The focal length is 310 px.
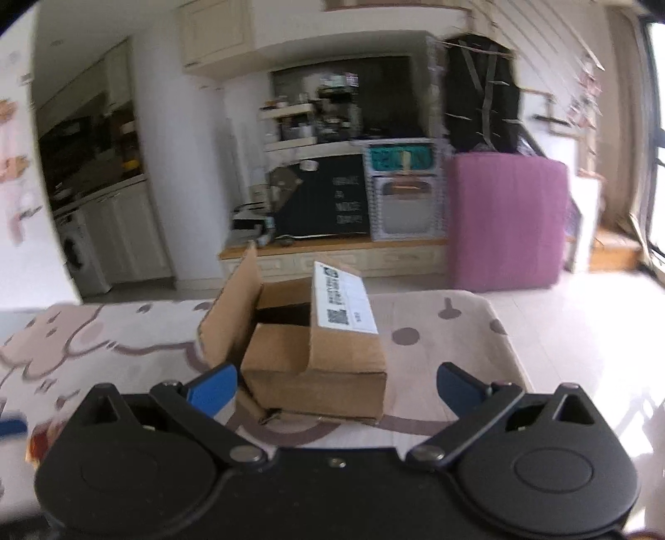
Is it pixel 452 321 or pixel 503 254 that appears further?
pixel 503 254

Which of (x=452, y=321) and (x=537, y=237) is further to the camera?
(x=537, y=237)

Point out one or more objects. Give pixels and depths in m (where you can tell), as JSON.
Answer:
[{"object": "box", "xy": [316, 357]}, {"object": "pink cushion", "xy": [509, 222], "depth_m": 1.403}]

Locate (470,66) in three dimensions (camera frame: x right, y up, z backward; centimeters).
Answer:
(66.5, 112.8, -117.0)

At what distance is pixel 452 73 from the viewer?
1.213 m

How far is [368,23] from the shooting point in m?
1.134

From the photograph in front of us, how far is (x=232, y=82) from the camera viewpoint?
1.744 m

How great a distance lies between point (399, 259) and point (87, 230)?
2500 millimetres

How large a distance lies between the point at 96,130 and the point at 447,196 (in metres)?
3.044

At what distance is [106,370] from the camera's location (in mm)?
247

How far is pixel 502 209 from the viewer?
1.381m

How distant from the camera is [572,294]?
4.828 feet

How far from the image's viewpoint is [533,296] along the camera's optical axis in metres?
1.520

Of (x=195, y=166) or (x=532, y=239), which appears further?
(x=195, y=166)

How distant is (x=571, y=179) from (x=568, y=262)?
0.588 m

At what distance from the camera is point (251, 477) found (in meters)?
0.050

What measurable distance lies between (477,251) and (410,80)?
1203 millimetres

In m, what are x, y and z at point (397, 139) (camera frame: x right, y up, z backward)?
(0.301, 0.781, -1.484)
